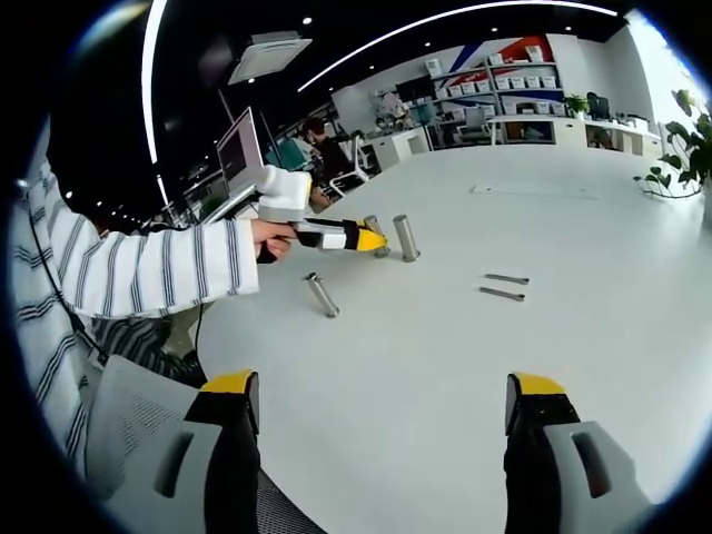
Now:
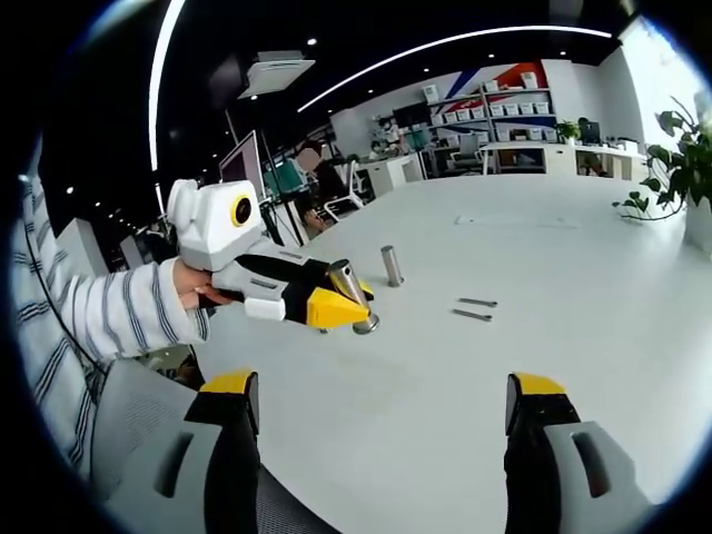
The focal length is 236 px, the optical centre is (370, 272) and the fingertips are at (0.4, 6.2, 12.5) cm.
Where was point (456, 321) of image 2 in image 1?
[483, 301]
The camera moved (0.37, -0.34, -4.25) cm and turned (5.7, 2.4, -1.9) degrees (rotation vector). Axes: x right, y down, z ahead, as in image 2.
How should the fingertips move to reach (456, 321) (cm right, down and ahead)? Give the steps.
Match in image 1: (483, 301)
Lens distortion: too large to triangulate
Estimated depth ≈ 27.1 cm
Right of the camera ≈ 10.5 cm
Down from the camera ≈ 6.0 cm
From the fingertips = (right, down, depth) - fingertips = (10.5, 6.0, 27.1) - (0.4, 6.2, 12.5) = (10.1, -0.2, 14.6) cm
Would the fingertips close on that exact spot? no
